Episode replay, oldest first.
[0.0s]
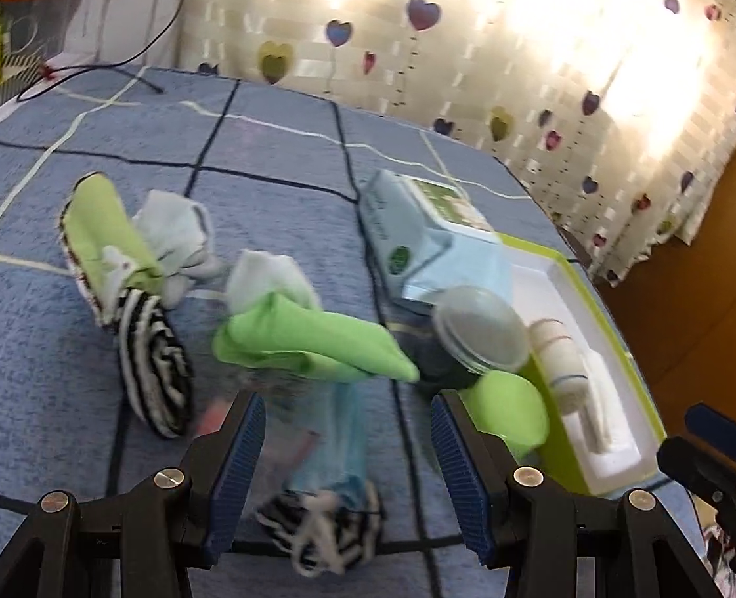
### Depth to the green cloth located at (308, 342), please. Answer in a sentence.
It's about 17.8cm away.

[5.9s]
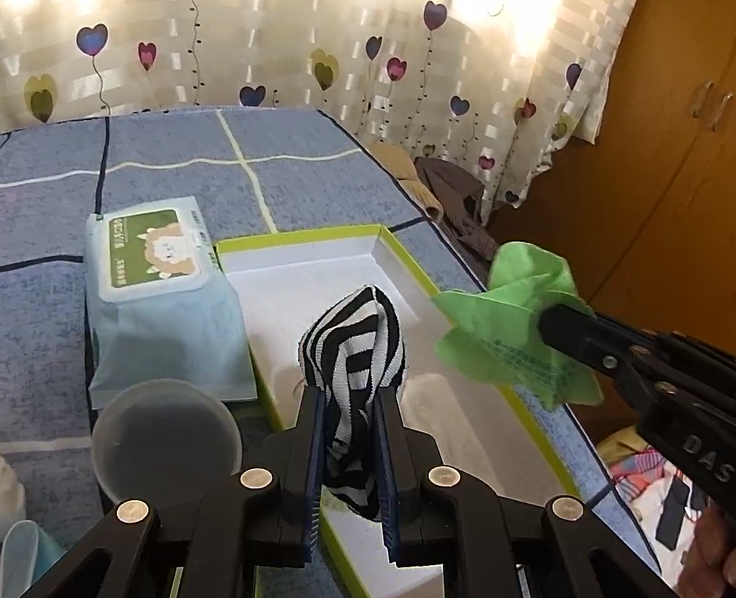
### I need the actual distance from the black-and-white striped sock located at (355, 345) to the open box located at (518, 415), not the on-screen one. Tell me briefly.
roughly 18.8cm

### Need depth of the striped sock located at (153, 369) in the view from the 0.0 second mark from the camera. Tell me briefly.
Maybe 16.9cm.

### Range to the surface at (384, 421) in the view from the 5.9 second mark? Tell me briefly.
Looks like 10.1cm.

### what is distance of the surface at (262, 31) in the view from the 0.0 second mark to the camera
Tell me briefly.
Looks like 53.6cm.

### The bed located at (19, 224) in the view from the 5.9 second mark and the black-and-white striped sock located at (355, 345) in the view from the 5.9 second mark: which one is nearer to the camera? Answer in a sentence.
Pretty sure it's the black-and-white striped sock.

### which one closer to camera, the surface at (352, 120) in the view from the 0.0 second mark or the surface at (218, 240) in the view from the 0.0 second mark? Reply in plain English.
Going with the surface at (218, 240) in the view from the 0.0 second mark.

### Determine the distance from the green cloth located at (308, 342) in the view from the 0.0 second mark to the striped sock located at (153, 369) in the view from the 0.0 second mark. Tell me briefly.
roughly 7.6cm

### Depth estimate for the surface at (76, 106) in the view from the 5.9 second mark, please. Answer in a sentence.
It's 41.5cm away.

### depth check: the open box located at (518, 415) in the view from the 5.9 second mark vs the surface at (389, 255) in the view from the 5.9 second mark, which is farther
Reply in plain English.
the surface at (389, 255) in the view from the 5.9 second mark

